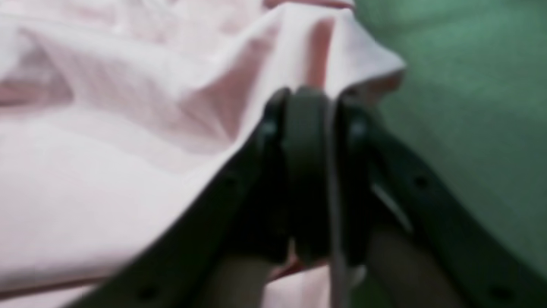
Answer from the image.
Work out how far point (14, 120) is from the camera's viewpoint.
around 244 millimetres

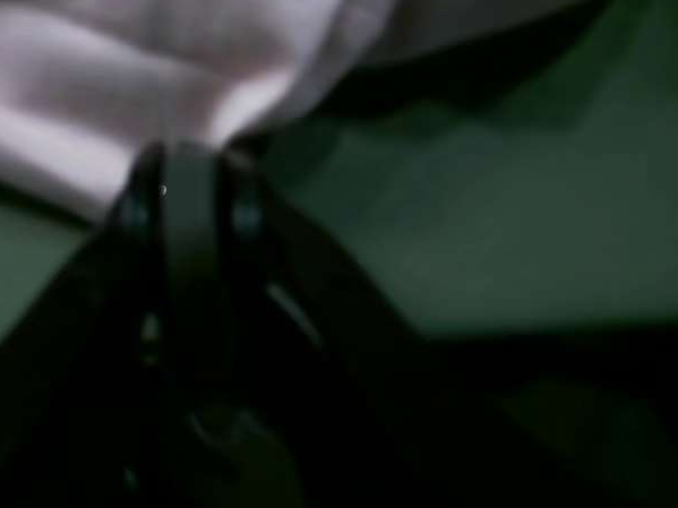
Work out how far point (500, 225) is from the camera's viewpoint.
around 125 millimetres

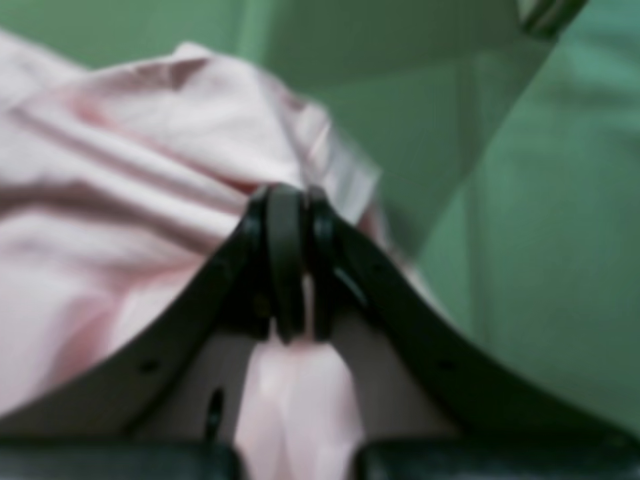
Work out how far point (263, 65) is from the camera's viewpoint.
around 213 millimetres

